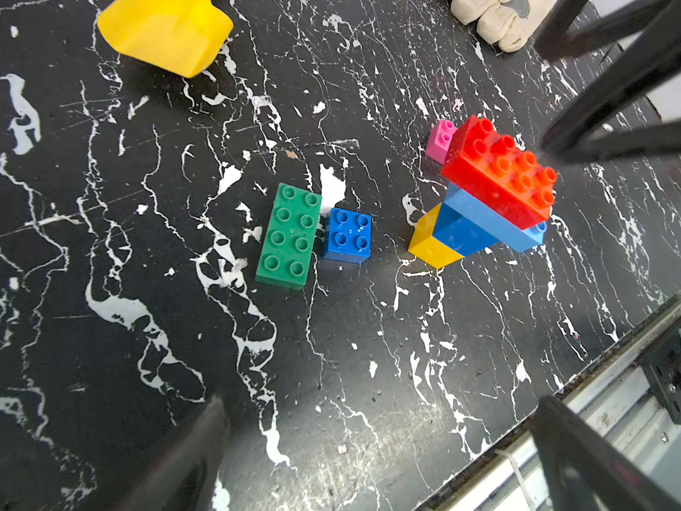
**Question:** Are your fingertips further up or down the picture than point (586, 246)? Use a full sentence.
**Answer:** The fingertips are further down in the picture.

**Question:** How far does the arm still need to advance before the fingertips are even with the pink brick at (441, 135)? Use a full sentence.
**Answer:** To be level with the pink brick at (441, 135), the gripper must still advance 0.241 meters.

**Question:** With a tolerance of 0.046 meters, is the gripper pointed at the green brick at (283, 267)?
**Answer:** No

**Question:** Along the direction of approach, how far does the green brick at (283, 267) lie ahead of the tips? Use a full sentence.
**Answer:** The axial distance from the jaws to the green brick at (283, 267) is 0.112 meters.

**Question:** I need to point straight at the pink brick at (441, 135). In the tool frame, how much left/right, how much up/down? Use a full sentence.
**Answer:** To line the gripper up with the pink brick at (441, 135) in its own frame, it should move 0.055 meters right and 0.032 meters up.

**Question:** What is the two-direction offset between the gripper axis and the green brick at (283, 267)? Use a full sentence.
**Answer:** The alignment correction needed for the green brick at (283, 267) in gripper coordinates is 0.064 meters left and 0.022 meters down.

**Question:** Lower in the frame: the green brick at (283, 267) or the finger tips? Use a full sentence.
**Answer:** The finger tips are lower in the frame.

